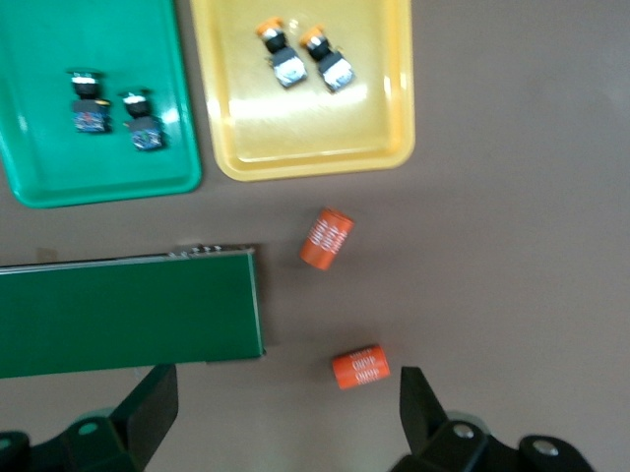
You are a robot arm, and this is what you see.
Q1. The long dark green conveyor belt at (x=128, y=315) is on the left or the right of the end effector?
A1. left

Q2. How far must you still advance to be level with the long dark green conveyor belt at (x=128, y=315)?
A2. about 33.5 centimeters

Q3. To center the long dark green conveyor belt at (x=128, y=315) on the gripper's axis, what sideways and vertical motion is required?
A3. left: 23.7 centimeters; down: 8.3 centimeters

